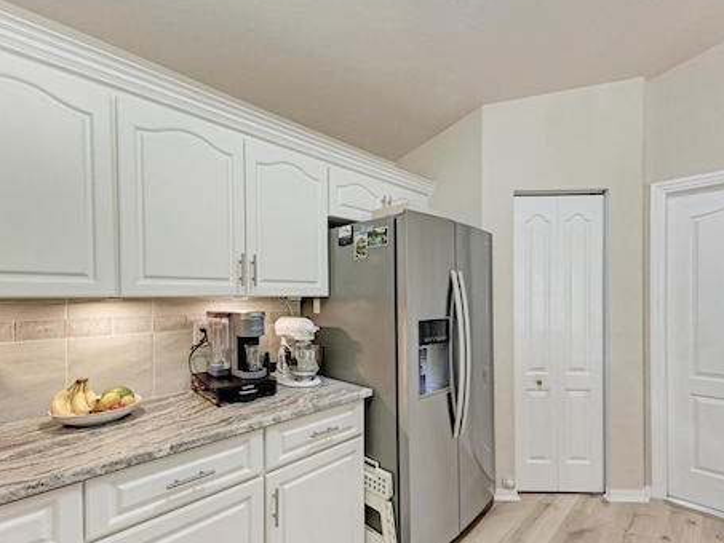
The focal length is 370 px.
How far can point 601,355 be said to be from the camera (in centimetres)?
253

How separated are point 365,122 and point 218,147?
130 cm

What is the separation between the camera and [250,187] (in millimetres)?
1811

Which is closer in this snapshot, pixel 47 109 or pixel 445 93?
pixel 47 109

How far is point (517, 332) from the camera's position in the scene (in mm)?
2570

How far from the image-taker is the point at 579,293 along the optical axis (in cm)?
258

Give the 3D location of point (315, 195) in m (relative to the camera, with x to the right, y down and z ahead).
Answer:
(-0.26, -0.41, 2.09)

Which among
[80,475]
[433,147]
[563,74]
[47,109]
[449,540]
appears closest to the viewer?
[80,475]

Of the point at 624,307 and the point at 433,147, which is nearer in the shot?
the point at 624,307

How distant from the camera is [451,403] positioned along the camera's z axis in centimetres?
195

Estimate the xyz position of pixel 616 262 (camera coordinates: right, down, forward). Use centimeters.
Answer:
(171, -4, 251)

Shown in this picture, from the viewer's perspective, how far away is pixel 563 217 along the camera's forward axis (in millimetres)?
2608

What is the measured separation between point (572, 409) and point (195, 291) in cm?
254

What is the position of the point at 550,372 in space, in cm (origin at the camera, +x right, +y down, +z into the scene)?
(131, 72, 254)

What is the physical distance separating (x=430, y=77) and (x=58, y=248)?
2.09 meters

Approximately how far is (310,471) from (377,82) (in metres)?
2.18

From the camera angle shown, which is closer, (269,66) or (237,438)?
(237,438)

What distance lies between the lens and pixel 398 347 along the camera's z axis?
1765mm

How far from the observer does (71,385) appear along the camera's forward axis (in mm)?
1439

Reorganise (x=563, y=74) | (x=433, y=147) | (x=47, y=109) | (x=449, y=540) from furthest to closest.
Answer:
1. (x=433, y=147)
2. (x=563, y=74)
3. (x=449, y=540)
4. (x=47, y=109)

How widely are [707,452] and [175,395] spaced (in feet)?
10.4

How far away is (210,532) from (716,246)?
3120 mm

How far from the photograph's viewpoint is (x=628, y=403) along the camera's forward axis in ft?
7.99
